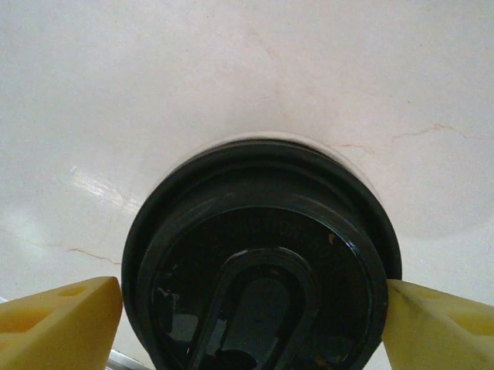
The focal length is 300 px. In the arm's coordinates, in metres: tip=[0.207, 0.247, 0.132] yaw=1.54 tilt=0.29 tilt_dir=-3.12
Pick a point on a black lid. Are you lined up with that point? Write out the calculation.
Black lid: pixel (262, 232)
Going straight down, the gripper lands at: (249, 293)
Offset right in the picture ≈ 0.003 m
Offset up in the picture ≈ 0.023 m
Picture right, in the arm's axes = (cos(yaw), sin(yaw)) = (cos(1.54), sin(1.54)) = (0.031, 1.000)
Picture up, in the arm's axes = (-sin(yaw), cos(yaw)) = (-1.000, 0.031)
Move = offset right × picture right + offset up × picture up = 0.003 × (0.031, 1.000) + 0.023 × (-1.000, 0.031) = (-0.023, 0.004) m
Target = tip + move = (0.207, 0.247) + (-0.023, 0.004) = (0.184, 0.251) m
Length of the move = √((-0.023)² + 0.004²) = 0.023 m
Lined up (within 0.02 m)? 0.023 ≥ 0.02, so no
